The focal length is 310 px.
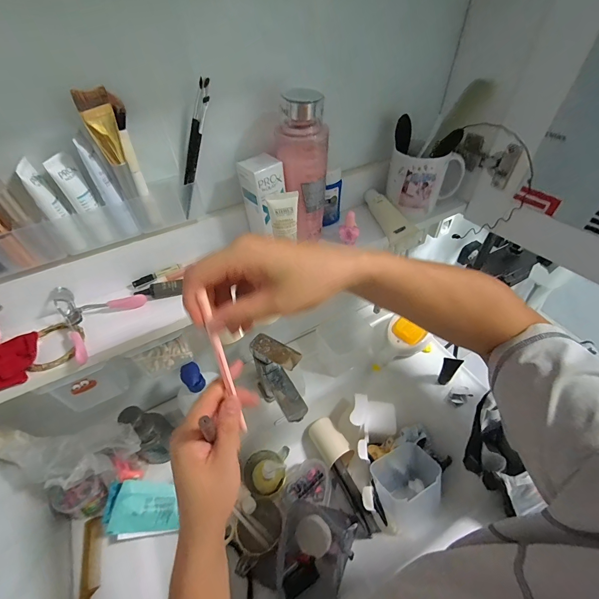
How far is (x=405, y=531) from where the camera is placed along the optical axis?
22.25 inches

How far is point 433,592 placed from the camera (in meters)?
0.24

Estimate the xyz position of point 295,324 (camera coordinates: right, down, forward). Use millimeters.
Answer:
(-10, 61, 754)

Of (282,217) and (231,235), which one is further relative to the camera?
(231,235)

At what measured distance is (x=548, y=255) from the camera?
44.2 centimetres

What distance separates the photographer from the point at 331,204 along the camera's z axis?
46.2 cm

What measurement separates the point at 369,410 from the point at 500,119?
0.58 metres

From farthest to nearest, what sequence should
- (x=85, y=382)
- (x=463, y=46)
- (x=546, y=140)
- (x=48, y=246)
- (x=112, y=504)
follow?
(x=112, y=504), (x=463, y=46), (x=546, y=140), (x=85, y=382), (x=48, y=246)

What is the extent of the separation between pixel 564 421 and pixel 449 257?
0.74 m

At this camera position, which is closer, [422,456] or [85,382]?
[85,382]

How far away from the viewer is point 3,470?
43.6 cm

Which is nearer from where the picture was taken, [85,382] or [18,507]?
[85,382]

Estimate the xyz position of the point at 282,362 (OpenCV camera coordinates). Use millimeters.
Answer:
(-29, 111, 540)

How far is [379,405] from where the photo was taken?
70.6 cm

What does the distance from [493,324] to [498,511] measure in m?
0.44

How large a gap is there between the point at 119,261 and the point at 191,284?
0.26 meters

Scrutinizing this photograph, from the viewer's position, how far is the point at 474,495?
557mm

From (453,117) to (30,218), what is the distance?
21.72 inches

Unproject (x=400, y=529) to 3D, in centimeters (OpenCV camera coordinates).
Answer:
(18.9, 43.1, 57.3)

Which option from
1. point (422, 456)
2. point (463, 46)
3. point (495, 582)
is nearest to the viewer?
point (495, 582)

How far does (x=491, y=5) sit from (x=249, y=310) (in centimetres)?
51.8

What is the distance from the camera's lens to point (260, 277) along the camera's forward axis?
0.21 m

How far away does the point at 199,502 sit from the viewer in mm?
238
